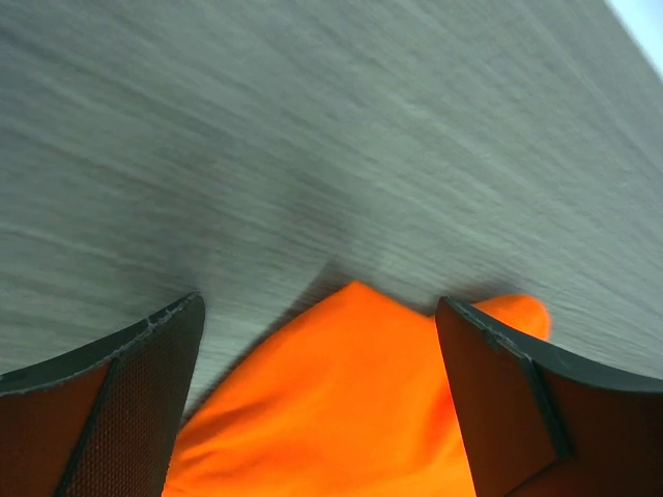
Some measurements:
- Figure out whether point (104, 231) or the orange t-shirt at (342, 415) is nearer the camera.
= point (104, 231)
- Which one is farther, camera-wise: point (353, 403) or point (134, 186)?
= point (353, 403)
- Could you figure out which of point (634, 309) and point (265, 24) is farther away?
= point (634, 309)
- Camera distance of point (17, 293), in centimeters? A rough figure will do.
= 13
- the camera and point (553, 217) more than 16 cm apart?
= yes
